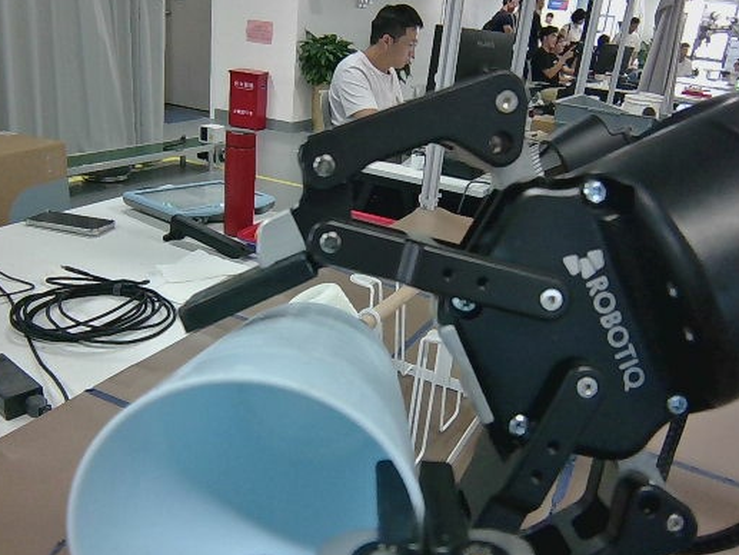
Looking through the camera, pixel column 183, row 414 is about 18 cm away.
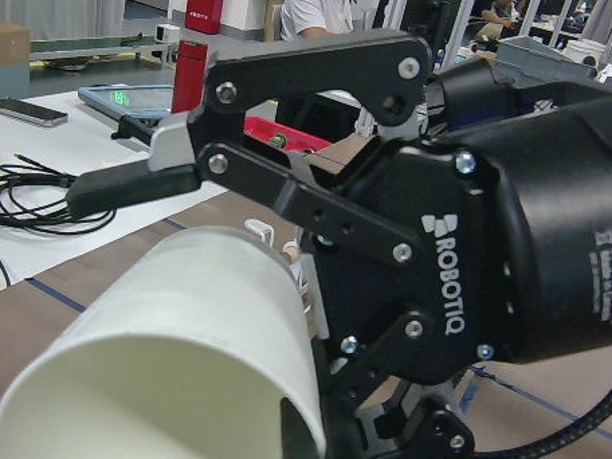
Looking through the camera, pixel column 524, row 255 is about 16 cm away.
